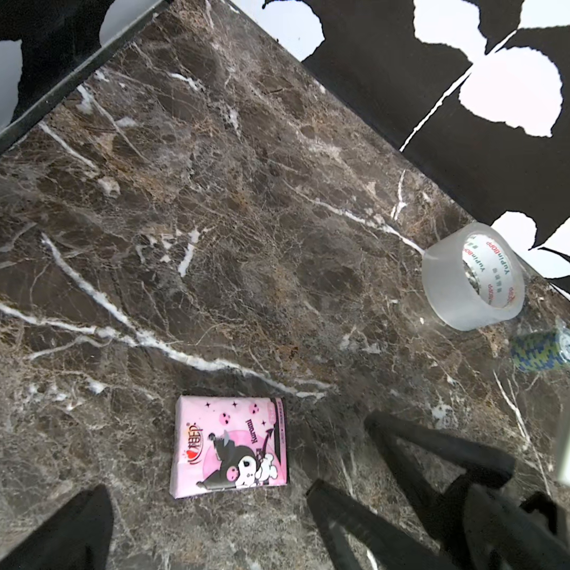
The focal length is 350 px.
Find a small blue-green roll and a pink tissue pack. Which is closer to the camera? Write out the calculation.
Small blue-green roll: pixel (541, 351), depth ~ 37.5 cm
Pink tissue pack: pixel (232, 432), depth ~ 22.2 cm
Comparison: 22.2 < 37.5
Closer to the camera: pink tissue pack
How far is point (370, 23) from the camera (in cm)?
36.0
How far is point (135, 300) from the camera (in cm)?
24.6
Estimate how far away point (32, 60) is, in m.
0.270
